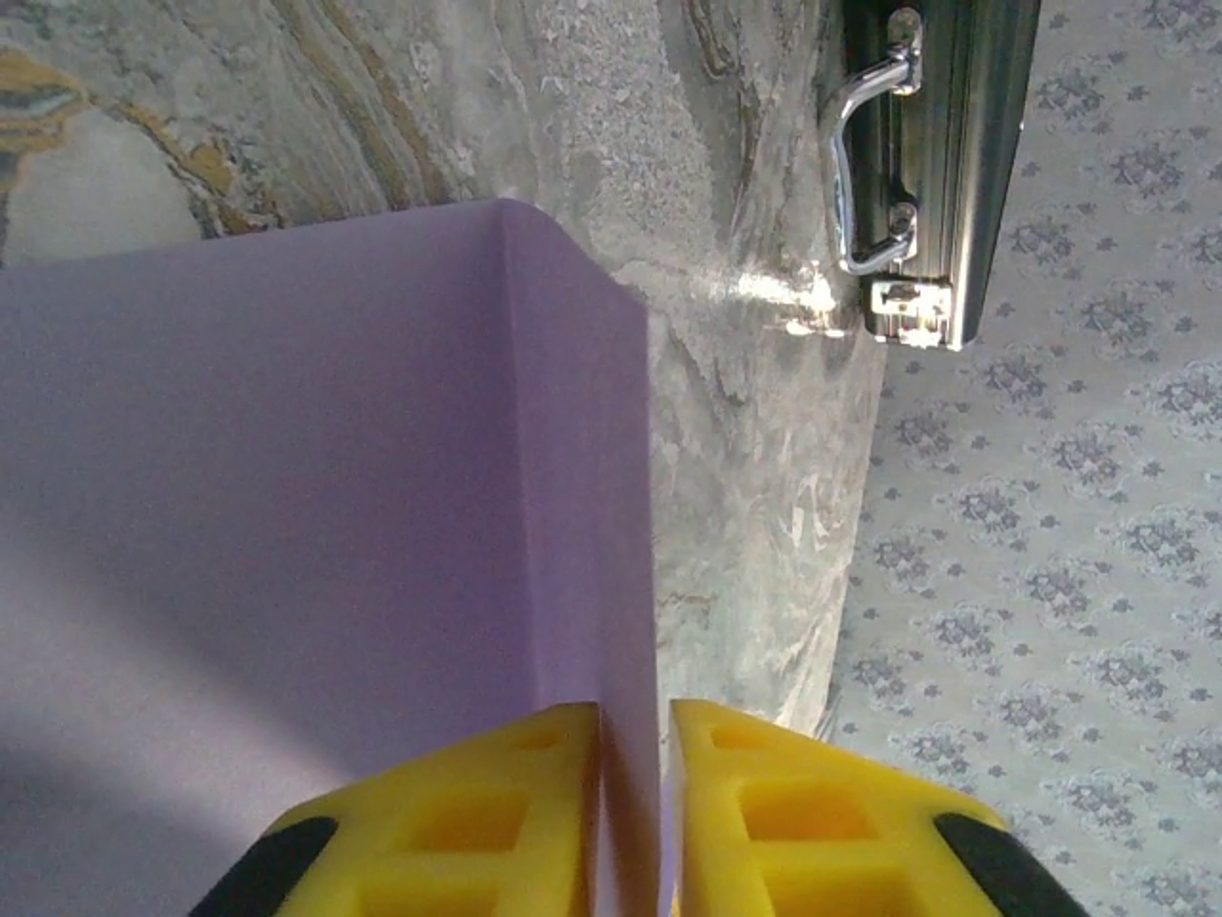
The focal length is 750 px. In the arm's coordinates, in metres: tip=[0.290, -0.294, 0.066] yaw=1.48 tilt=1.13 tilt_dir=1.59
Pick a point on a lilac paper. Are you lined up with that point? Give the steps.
Lilac paper: at (325, 469)
Where the gripper would land if lowered straight down: (346, 646)
Offset right in the image ≈ 0.000 m
Offset up in the image ≈ 0.028 m
Image right, in the arm's axes = (cos(yaw), sin(yaw)) = (cos(1.48), sin(1.48)) = (0.091, 0.996)
Image up, in the arm's axes = (-sin(yaw), cos(yaw)) = (-0.996, 0.091)
Move = offset right × image right + offset up × image up = 0.000 × (0.091, 0.996) + 0.028 × (-0.996, 0.091) = (-0.028, 0.003) m
Target = tip + move = (0.290, -0.294) + (-0.028, 0.003) = (0.262, -0.291) m
Length of the move = √((-0.028)² + 0.003²) = 0.028 m
Lined up (within 0.02 m)? 0.028 ≥ 0.02, so no
